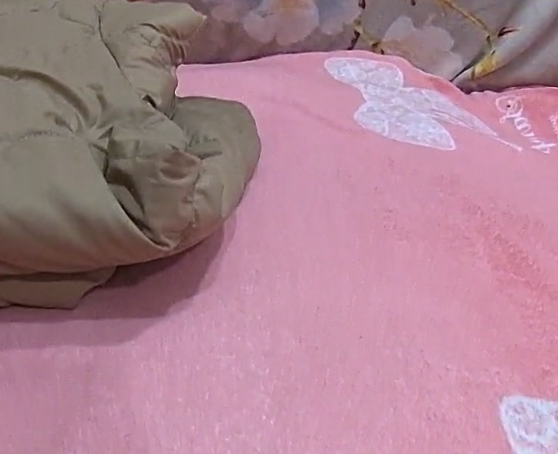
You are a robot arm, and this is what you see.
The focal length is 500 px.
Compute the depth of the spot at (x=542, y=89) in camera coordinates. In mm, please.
735 millimetres
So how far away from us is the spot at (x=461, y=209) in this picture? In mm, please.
367 millimetres
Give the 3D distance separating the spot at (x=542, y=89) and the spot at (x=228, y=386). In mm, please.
776 millimetres
